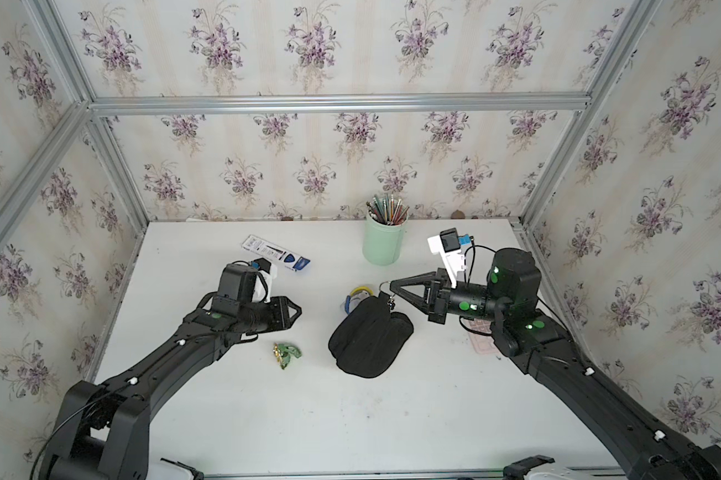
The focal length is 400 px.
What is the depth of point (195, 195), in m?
1.205
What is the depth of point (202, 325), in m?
0.620
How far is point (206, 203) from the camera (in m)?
1.237
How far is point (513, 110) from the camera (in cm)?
101.7
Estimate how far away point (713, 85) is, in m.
0.710
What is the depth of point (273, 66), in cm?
93.3
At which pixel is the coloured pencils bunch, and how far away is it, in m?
(390, 211), 1.071 m
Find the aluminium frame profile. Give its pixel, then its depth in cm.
(94, 104), 95.0 cm
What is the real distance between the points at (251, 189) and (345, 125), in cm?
33.3
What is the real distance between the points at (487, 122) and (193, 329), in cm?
88.7
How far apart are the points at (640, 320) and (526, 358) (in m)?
0.497
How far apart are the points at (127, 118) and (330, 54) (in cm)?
53.5
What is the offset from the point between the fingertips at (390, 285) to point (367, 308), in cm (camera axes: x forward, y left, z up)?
3.6, 3.7, -4.4
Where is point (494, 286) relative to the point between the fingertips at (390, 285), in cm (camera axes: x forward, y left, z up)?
-9.8, -14.0, 0.5
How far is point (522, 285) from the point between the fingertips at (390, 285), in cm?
21.6
